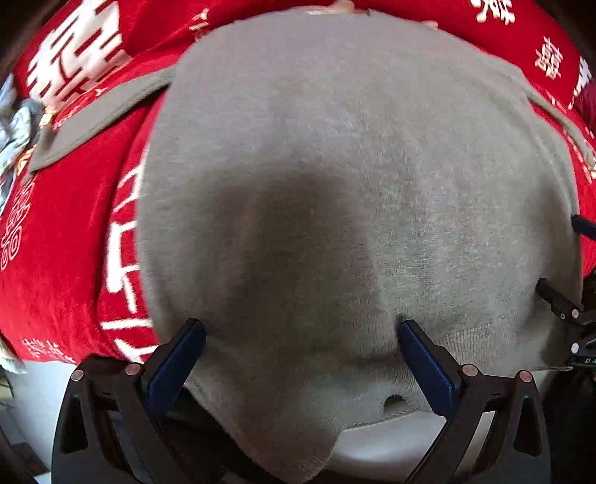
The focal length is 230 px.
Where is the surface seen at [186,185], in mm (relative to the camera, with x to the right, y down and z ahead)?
(-67, -40, 119)

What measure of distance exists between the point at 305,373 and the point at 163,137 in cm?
17.5

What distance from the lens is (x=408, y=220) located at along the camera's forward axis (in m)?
0.11

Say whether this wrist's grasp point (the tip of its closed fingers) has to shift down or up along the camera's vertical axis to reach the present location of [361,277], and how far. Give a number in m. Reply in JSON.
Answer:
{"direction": "up", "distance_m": 0.023}

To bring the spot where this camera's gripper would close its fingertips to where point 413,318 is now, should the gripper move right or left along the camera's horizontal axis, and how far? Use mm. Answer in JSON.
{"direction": "right", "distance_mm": 61}

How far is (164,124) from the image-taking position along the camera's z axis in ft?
0.42

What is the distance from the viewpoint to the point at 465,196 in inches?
4.49

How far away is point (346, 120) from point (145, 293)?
0.16m

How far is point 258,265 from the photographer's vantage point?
0.374ft

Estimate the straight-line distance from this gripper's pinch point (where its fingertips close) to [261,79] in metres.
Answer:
0.16

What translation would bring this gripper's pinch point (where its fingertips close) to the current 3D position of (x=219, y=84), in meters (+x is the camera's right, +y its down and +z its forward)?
(-0.061, -0.163, 0.001)

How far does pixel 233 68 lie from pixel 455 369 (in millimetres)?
233

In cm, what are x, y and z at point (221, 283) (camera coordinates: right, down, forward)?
(-4.0, 1.6, 11.3)

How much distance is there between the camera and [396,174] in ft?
0.38

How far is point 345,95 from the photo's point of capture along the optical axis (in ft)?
0.41

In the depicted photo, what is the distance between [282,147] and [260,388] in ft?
0.44

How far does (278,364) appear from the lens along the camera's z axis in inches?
4.26

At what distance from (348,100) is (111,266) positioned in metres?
0.20

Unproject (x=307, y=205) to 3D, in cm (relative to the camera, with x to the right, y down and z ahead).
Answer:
(0.4, -2.5, 11.8)

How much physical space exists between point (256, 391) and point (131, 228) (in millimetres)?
125

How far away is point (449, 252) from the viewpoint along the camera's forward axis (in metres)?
0.11

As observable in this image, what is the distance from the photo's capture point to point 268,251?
0.12 metres
